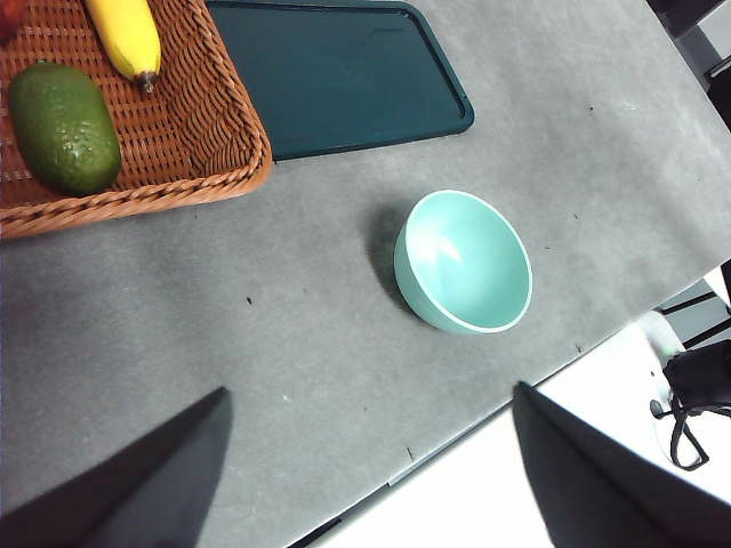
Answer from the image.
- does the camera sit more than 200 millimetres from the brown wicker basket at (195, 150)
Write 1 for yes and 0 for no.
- 1
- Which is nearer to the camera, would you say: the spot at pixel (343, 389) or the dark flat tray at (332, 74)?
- The spot at pixel (343, 389)
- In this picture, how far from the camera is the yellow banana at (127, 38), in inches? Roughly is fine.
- 13 inches
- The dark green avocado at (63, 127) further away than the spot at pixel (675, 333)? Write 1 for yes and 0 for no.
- 0
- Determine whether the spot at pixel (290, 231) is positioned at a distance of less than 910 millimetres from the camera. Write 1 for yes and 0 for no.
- 1
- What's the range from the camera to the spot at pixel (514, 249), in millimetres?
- 439 millimetres
